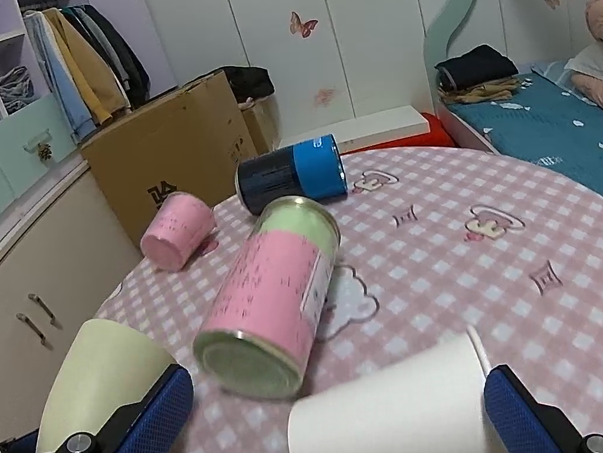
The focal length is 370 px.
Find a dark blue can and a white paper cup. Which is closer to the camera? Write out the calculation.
Dark blue can: pixel (308, 168), depth ~ 35.5 cm
White paper cup: pixel (407, 429), depth ~ 12.4 cm
Depths: 12.4 < 35.5
Closer to the camera: white paper cup
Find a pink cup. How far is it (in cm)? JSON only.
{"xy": [184, 219], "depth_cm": 36.0}
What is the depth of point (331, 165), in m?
0.354
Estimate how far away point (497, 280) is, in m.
0.242
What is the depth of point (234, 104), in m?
1.119
